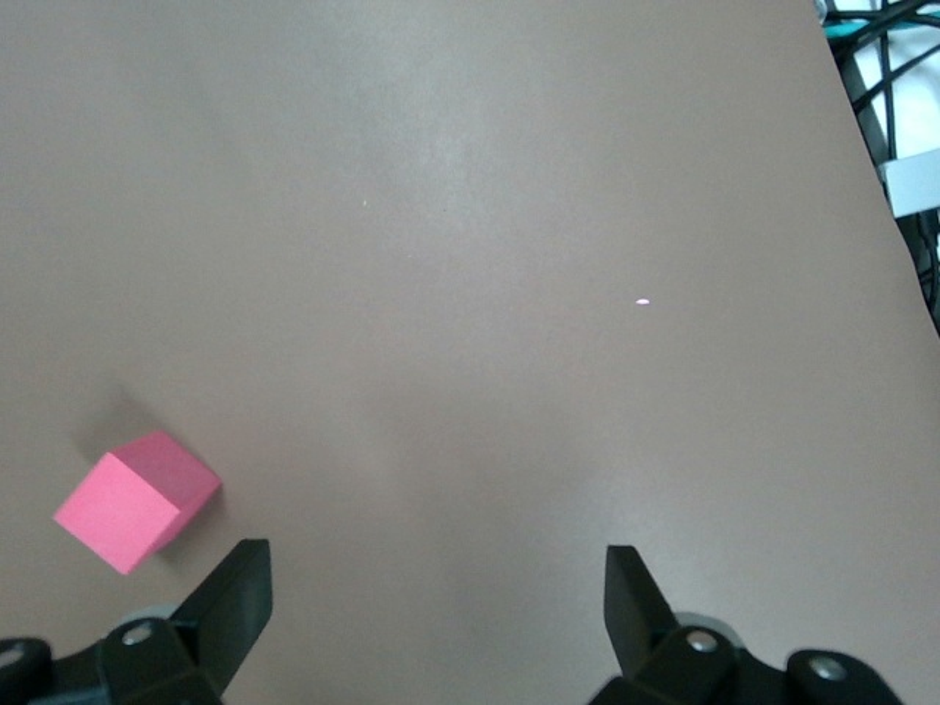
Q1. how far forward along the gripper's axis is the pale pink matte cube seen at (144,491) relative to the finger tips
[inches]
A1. ~7.6 inches

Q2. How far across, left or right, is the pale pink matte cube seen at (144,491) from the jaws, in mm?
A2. 200 millimetres left

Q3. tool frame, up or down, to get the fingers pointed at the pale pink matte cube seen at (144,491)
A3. down

